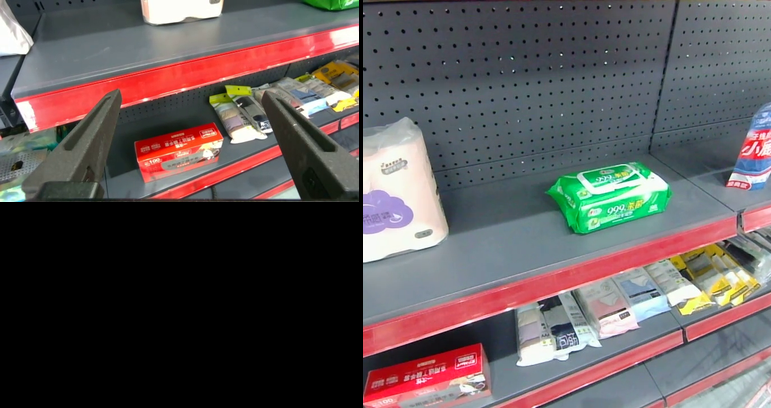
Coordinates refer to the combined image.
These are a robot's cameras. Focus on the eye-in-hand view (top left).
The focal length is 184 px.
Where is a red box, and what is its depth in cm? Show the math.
Position in the image: (178, 151)
Edges: (137, 163), (223, 138)
Size in the image = √((223 − 137)² + (163 − 138)²) = 90 px
Actual size ≈ 24.3 cm
Distance from the camera = focal length × actual size / size in the image = 184 × 24.3 / 90 = 49.7 cm
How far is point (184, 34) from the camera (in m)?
0.308
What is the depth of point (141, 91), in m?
0.245
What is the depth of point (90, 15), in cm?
39.5
